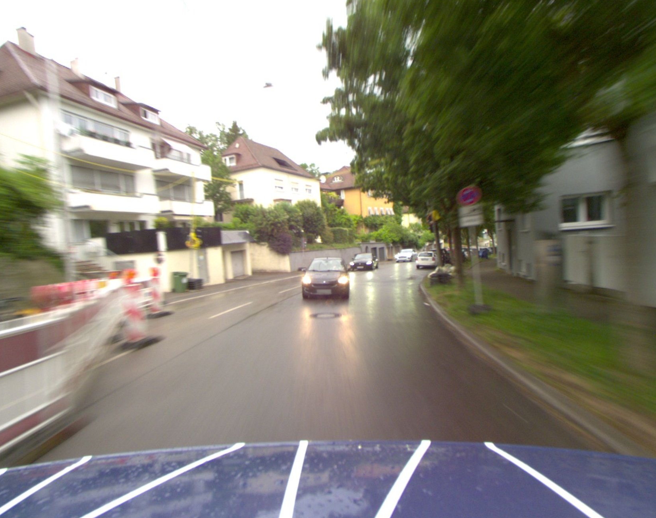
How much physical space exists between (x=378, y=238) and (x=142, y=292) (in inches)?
1794

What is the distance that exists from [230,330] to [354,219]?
167 feet

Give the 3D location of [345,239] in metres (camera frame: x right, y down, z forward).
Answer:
(1.89, -2.36, 44.51)

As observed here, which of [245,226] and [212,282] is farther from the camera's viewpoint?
[245,226]

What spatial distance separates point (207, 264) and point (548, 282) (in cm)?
1735

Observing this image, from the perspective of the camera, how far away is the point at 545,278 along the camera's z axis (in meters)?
7.40

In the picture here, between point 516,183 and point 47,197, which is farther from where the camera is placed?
point 47,197

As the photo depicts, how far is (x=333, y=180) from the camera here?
63700mm

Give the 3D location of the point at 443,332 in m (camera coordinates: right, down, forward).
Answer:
(2.37, 1.54, 7.74)

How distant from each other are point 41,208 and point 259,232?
822 inches

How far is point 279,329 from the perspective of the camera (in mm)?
8213

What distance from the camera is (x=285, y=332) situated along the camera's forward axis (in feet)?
25.7

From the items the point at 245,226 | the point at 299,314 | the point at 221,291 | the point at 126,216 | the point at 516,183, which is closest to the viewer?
the point at 516,183

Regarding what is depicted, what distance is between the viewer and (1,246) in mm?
10089

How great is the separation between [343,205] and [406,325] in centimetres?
5414

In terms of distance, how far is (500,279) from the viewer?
18055 mm

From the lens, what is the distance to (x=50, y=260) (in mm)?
11478

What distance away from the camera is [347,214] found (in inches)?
2190

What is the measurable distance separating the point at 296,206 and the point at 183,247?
61.3ft

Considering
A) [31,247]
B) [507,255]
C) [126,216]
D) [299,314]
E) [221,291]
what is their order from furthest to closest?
[126,216]
[507,255]
[221,291]
[31,247]
[299,314]

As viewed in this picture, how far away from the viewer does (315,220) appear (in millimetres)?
36147

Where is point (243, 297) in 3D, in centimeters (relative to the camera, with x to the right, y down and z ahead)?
(-370, 164, 1530)

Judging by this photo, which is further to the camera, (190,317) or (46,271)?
(46,271)
